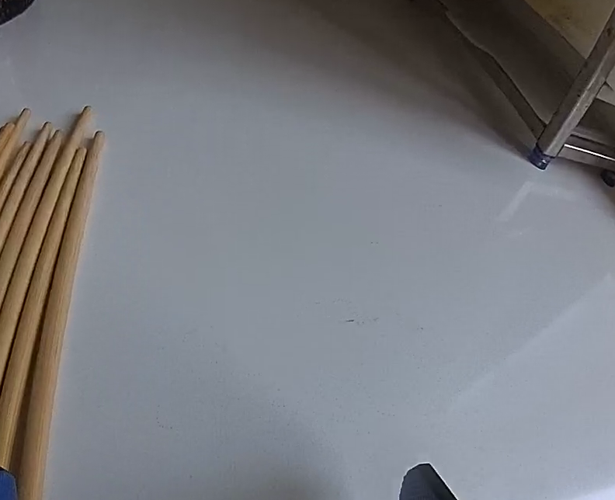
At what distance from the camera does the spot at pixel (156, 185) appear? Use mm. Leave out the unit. 173
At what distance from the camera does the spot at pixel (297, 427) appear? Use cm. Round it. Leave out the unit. 13
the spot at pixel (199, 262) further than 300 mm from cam no
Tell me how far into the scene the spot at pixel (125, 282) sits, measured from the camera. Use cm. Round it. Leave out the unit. 15
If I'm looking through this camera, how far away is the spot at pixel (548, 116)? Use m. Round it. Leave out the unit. 0.24
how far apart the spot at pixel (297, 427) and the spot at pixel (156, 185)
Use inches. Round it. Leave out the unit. 4
